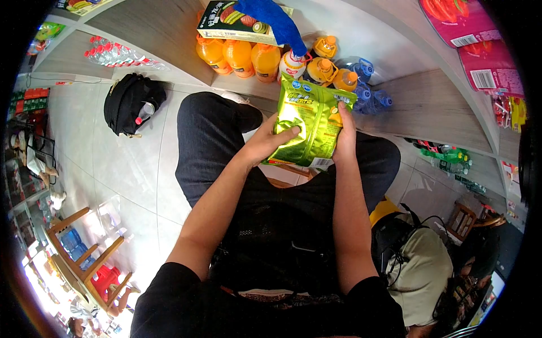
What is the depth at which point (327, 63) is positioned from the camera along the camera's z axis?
16.63 inches

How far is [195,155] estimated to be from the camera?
345 millimetres

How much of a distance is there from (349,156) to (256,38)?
0.359 meters

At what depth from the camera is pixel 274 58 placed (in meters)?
0.465

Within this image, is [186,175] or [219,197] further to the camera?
[186,175]

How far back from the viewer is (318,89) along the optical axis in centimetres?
29.6

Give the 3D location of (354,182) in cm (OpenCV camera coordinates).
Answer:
(17.6, 3.9, 32.3)

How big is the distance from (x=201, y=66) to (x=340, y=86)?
502 millimetres

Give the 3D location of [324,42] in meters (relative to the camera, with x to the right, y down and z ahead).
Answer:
(0.176, -0.380, 0.423)

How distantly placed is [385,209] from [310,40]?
0.918 m

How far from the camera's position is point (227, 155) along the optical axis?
364 mm

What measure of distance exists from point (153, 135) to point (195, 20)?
27.33 inches

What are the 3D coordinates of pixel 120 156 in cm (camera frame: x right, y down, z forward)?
(-89.9, -4.2, 76.5)

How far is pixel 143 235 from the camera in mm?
979

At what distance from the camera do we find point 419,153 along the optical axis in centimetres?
78.9

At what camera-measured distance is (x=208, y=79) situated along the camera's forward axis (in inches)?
26.32

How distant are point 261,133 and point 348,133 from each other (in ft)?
0.550

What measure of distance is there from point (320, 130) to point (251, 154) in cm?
13.9

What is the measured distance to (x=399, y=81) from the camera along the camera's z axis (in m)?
0.472
